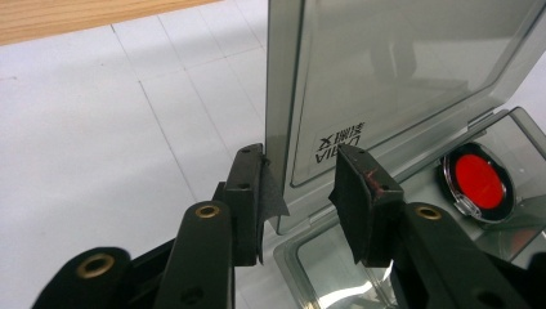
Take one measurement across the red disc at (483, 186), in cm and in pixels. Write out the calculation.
Real span ≈ 3.9 cm
Opposite edges: (458, 161), (500, 203)
Span in the image = sqrt((500 - 458)^2 + (203 - 161)^2) = 59 px
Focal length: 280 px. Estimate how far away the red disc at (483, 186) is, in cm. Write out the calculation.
Depth = focal length * real span / span in the image = 280 * 3.9 / 59 = 18.5 cm
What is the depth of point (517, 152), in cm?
19.7
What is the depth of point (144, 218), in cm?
15.2
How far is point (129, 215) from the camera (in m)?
0.151
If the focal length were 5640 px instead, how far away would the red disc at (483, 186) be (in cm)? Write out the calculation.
Depth = focal length * real span / span in the image = 5640 * 3.9 / 59 = 372.8 cm
